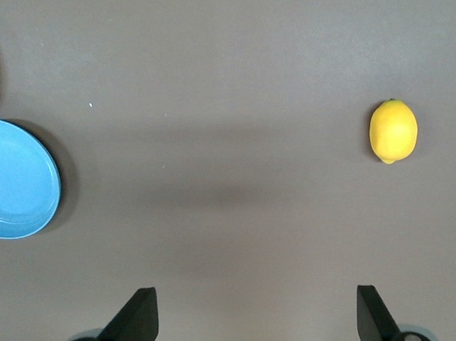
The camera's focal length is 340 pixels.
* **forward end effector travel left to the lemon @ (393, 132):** 12.1 in
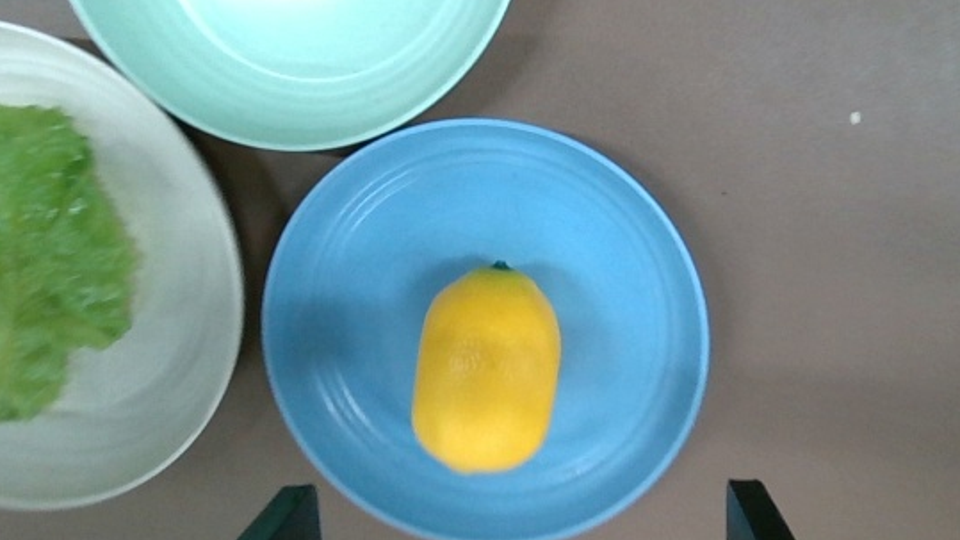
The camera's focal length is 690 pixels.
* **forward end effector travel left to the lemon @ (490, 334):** 4.3 in
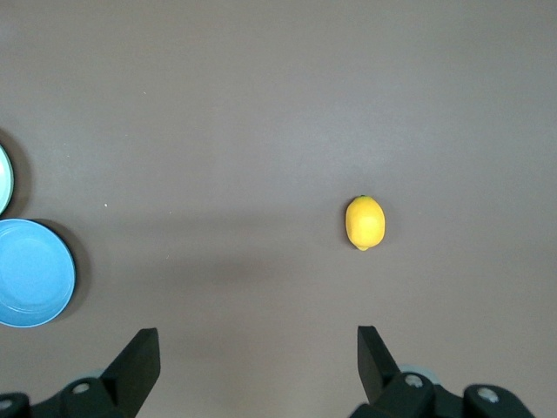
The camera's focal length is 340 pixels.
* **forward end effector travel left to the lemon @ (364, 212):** 15.1 in
